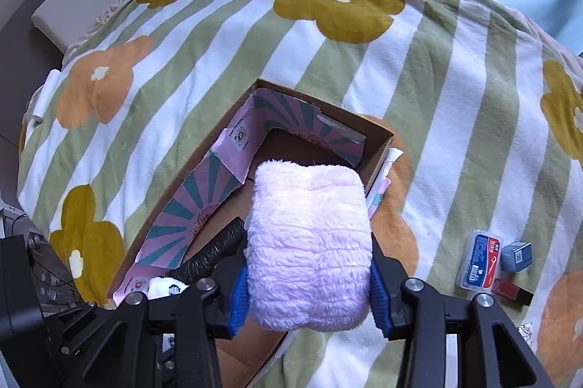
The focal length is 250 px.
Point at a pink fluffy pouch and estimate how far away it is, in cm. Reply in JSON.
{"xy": [308, 252], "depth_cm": 9.2}
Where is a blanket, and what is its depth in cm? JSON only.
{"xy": [513, 141], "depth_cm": 27.2}
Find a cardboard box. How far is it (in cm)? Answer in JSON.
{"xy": [251, 134], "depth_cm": 29.6}
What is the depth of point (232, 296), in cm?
7.4
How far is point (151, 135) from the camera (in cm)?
34.0
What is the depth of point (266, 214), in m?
0.10
